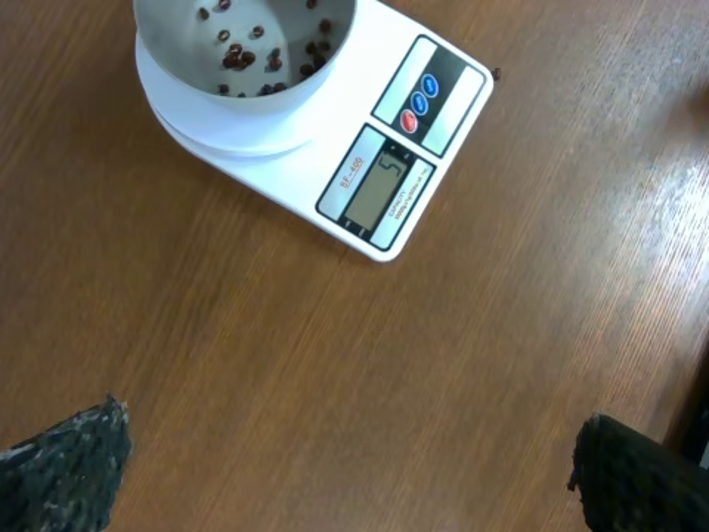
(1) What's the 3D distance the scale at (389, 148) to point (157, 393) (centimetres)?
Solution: 22.2 cm
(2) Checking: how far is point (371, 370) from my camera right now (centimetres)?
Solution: 31.8 cm
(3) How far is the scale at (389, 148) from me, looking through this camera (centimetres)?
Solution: 31.6 cm
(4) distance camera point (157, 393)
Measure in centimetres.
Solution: 31.5 cm
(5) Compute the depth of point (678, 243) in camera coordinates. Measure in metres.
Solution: 0.330 m
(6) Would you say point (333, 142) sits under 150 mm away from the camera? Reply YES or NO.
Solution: NO
